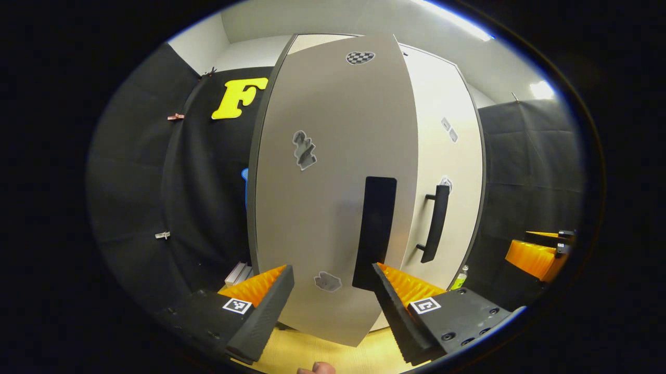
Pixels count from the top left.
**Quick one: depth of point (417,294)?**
0.079 m

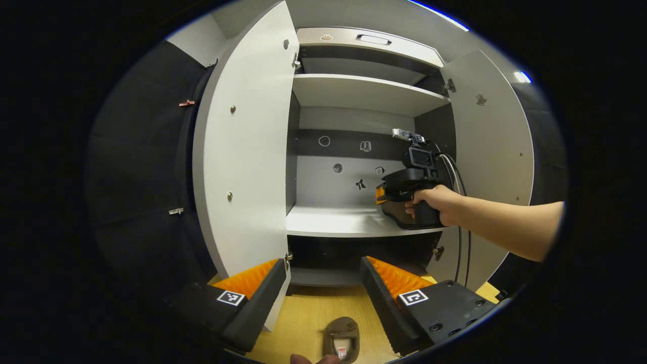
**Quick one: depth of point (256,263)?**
0.198 m

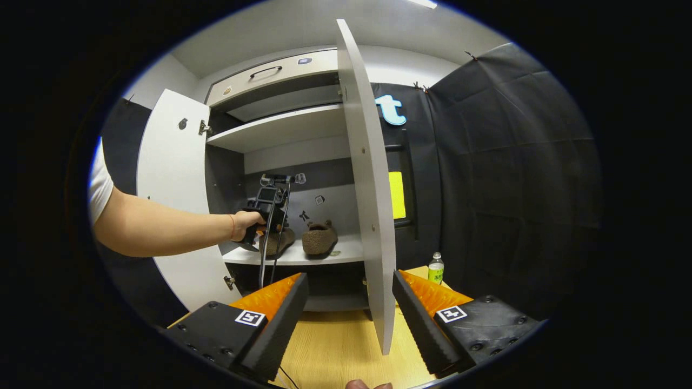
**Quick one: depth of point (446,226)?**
1.078 m

